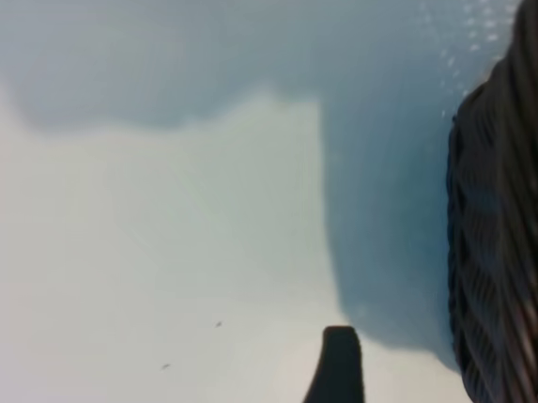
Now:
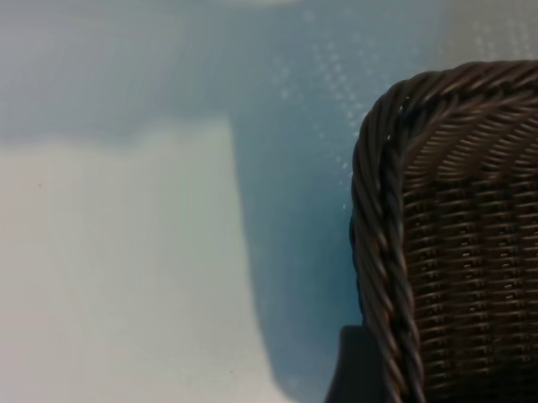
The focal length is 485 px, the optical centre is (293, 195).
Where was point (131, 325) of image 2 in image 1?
[176, 248]
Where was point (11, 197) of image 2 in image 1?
[23, 60]
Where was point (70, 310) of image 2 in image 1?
[98, 221]
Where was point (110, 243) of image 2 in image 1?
[153, 138]
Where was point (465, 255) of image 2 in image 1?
out of view
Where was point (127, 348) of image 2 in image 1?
[168, 277]
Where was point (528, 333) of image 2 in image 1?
out of view
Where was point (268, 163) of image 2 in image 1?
[368, 51]
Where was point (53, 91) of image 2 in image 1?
out of view
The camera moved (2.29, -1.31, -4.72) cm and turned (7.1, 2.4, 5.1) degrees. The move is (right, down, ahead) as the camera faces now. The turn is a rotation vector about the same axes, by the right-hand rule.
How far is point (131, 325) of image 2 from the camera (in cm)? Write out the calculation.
In image 1: (176, 248)
Lens distortion: small
Without the rotation = (176, 248) rotated by (-7.1, -2.4, -5.1) degrees = (159, 322)
Disparity in x = 159 - 131 = 28 px
Pixels from centre = 159 - 293 = -134 px
Depth = (focal length * move right - pixels from centre * move ahead) / disparity = (485 * 2.29 - (-134) * (-4.72)) / 28 = (1110.65 - 632.48) / 28 = 478.17 / 28 = 17.1 cm
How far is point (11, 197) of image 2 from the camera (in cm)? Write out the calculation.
In image 1: (23, 60)
Lens distortion: small
Without the rotation = (23, 60) rotated by (-7.1, -2.4, -5.1) degrees = (-6, 146)
Disparity in y = 146 - 197 = -51 px
Pixels from centre = 146 - 195 = -49 px
Depth = (focal length * move down - pixels from centre * move ahead) / disparity = (485 * (-1.31) - (-49) * (-4.72)) / (-51) = (-635.35 - 231.28) / (-51) = -866.63 / (-51) = 17.0 cm
